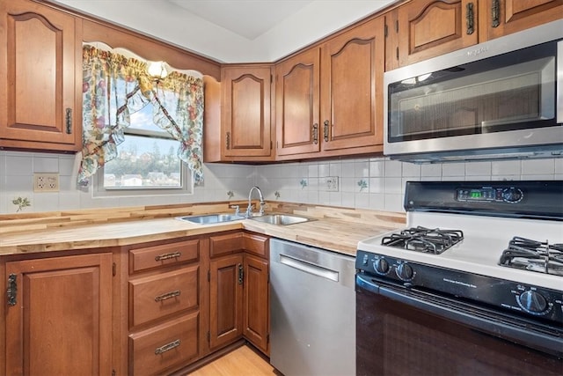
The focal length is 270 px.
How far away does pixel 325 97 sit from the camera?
1.73 meters

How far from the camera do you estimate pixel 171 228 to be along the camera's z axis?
159 cm

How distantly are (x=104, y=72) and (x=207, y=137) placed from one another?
82 centimetres

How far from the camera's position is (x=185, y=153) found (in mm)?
2176

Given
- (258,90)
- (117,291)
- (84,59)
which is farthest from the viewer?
(258,90)

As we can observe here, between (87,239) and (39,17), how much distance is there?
1.19 meters

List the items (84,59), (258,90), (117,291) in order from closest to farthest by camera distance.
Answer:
1. (117,291)
2. (84,59)
3. (258,90)

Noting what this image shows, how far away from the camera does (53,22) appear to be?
144 centimetres

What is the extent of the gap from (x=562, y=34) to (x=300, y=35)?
4.60 ft

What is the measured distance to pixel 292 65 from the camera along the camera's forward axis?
1.95 m

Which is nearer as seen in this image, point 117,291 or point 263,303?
point 117,291

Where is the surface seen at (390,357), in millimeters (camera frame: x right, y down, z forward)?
(417, 651, 1030)

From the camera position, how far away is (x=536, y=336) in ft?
2.38

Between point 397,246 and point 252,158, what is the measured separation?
4.40 feet

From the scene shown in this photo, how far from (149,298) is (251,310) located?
63 cm

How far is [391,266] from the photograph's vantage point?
103 cm

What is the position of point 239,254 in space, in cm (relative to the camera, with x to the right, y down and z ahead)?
(-28, 44, 181)

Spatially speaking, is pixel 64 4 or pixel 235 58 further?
pixel 235 58

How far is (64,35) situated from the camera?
4.83 ft

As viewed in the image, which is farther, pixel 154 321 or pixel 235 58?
pixel 235 58

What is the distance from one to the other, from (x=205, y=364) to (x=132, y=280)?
763mm

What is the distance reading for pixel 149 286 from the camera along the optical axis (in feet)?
4.76

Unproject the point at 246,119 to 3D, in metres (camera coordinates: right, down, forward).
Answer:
(-0.28, -0.55, 2.14)
